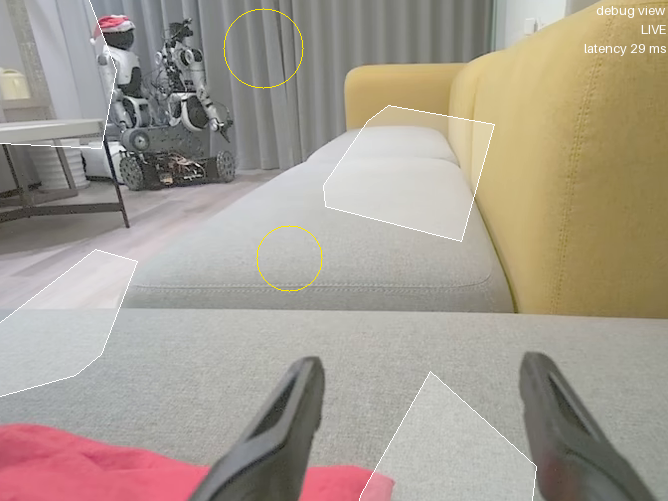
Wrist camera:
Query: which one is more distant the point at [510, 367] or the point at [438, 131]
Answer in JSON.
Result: {"estimate": "point at [438, 131]"}
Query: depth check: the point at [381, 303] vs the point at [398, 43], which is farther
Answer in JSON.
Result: {"estimate": "point at [398, 43]"}
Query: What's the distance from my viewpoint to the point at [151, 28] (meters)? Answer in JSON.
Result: {"estimate_m": 3.87}
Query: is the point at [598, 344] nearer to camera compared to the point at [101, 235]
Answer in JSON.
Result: {"estimate": true}
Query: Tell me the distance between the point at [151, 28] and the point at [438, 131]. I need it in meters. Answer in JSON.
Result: {"estimate_m": 2.28}
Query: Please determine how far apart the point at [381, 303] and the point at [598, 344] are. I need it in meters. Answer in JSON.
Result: {"estimate_m": 0.31}
